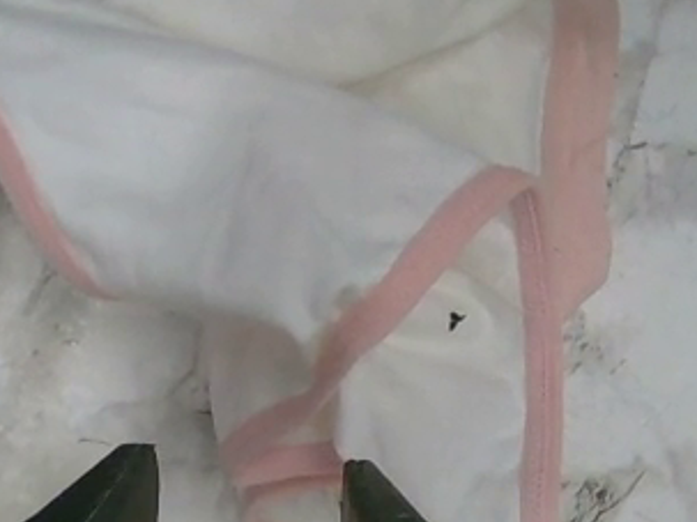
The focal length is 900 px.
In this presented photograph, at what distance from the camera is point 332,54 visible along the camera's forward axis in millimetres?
208

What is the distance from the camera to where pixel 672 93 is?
24.8 centimetres

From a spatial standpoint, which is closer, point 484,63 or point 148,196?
point 148,196

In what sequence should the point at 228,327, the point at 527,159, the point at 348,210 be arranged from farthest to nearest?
1. the point at 527,159
2. the point at 228,327
3. the point at 348,210

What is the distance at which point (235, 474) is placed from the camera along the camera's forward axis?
0.688 feet

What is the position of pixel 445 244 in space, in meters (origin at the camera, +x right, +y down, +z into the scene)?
(0.018, -0.003, 0.178)

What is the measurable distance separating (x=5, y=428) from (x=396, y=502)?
13.7 centimetres

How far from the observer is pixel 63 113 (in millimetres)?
184

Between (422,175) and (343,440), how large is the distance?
5.9 centimetres

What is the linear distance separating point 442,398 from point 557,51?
9.0 centimetres

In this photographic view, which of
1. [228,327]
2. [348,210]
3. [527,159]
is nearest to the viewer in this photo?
[348,210]

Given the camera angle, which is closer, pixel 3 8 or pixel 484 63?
pixel 3 8

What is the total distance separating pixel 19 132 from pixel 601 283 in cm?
15.0

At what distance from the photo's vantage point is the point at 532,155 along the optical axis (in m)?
0.230

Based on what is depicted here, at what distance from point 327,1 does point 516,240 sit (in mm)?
67

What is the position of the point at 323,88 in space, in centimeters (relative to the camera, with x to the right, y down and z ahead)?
(-0.6, -3.5, 19.1)

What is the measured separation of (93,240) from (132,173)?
1.6 centimetres

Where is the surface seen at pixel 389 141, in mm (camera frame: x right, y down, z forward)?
(8, -23, 185)

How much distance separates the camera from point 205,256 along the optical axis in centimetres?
18.3

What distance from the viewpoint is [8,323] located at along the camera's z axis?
0.217 metres

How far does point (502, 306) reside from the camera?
20.0 centimetres

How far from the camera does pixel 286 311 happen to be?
0.179m

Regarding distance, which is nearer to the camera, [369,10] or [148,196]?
[148,196]
